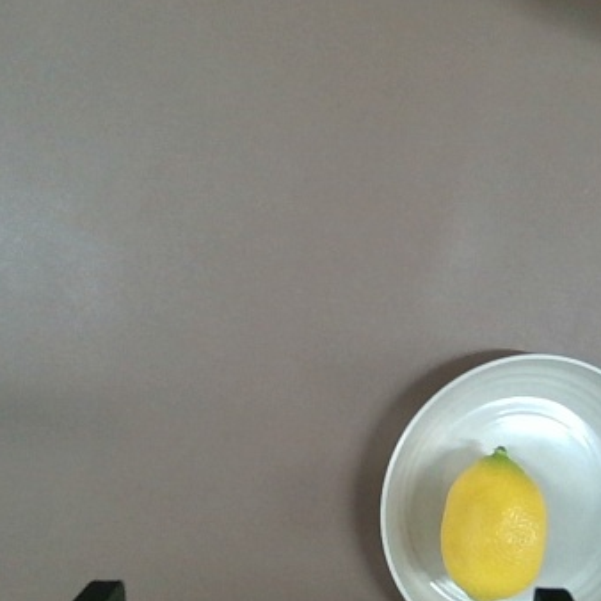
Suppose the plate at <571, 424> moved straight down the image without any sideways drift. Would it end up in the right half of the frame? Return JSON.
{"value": "yes"}

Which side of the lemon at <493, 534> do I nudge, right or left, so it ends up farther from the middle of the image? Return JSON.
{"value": "left"}

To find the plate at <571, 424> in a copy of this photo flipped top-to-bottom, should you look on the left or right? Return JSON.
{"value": "right"}

